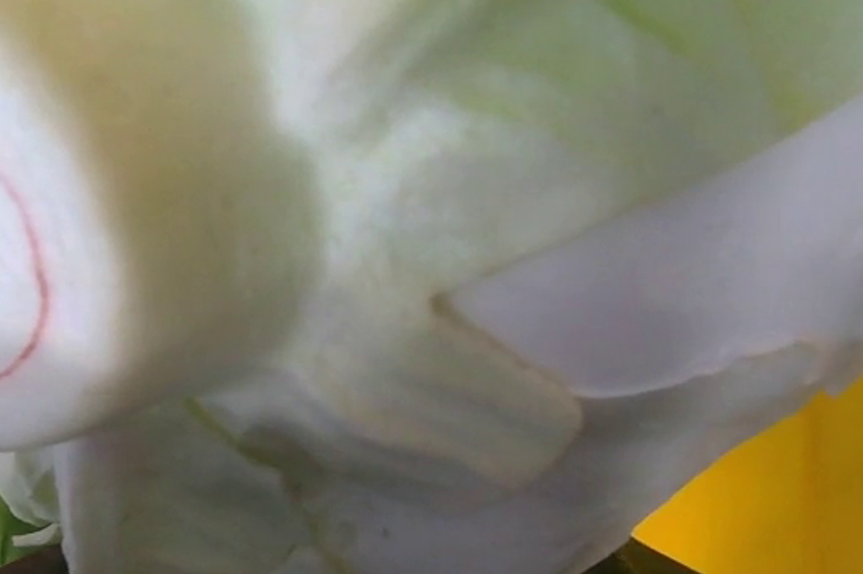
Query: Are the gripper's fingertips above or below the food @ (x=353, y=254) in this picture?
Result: below
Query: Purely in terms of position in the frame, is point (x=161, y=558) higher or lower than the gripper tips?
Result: lower
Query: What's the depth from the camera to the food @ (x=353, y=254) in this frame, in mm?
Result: approx. 52 mm
